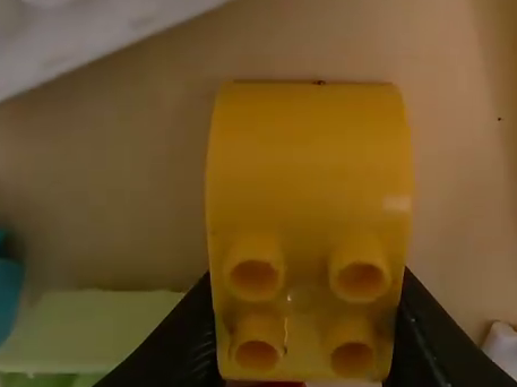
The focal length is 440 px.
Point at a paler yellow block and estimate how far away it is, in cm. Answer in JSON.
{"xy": [309, 183], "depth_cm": 6.5}
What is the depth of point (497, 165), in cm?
8.5
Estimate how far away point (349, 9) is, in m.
0.076
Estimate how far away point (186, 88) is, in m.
0.084
